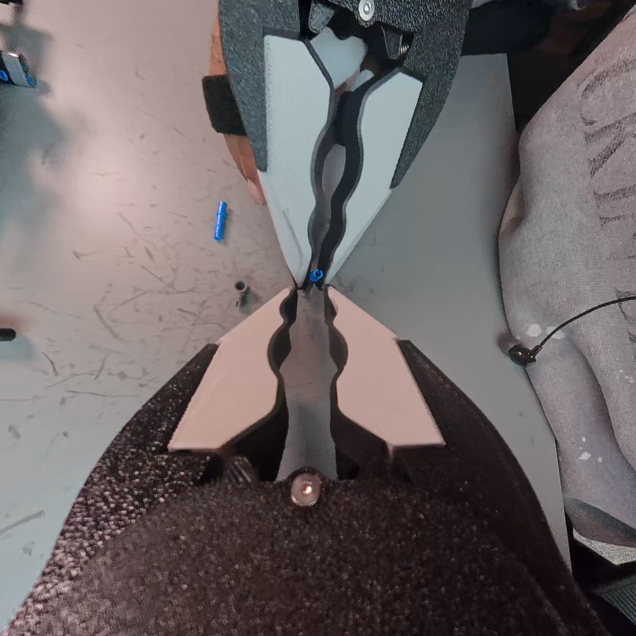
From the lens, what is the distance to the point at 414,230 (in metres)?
0.186

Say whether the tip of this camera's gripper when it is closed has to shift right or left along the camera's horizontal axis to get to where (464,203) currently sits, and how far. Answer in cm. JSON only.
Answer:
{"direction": "right", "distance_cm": 10.7}

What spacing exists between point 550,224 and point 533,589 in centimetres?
18.8

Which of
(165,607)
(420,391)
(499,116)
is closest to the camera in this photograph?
(165,607)

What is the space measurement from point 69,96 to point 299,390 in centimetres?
23.1

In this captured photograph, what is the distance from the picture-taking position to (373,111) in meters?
0.110

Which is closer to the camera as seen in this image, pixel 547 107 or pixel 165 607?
pixel 165 607

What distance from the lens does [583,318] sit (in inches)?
5.82

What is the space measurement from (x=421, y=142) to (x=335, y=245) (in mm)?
60

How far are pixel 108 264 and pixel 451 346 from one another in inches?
8.54

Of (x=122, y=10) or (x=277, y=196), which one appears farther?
(x=122, y=10)

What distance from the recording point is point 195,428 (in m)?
0.067

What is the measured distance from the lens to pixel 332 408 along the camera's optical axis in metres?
0.077

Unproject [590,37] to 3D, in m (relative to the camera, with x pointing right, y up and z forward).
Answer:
(0.229, 0.235, 0.224)

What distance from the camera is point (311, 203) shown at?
4.87 inches

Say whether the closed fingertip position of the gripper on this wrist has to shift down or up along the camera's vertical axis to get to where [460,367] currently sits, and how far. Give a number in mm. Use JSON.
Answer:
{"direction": "down", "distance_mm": 47}

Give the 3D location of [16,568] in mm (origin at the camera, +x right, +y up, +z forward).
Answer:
(-144, -120, 127)

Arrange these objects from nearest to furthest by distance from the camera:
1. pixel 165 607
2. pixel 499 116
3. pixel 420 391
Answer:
pixel 165 607 < pixel 420 391 < pixel 499 116

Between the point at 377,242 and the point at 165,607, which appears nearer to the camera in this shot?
the point at 165,607

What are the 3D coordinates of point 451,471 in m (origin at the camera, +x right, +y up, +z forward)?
(0.029, -0.034, 0.058)

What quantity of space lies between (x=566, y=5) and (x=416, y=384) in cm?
34.3

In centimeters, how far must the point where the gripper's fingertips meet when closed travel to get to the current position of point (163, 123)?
15.1

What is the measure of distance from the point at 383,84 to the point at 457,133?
136 millimetres

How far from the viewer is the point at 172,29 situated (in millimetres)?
183

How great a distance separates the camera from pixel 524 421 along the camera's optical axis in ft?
0.574

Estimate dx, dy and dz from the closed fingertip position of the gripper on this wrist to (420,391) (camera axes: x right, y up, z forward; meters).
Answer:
(0.030, -0.036, -0.075)

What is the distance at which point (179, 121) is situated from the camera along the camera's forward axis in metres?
0.174
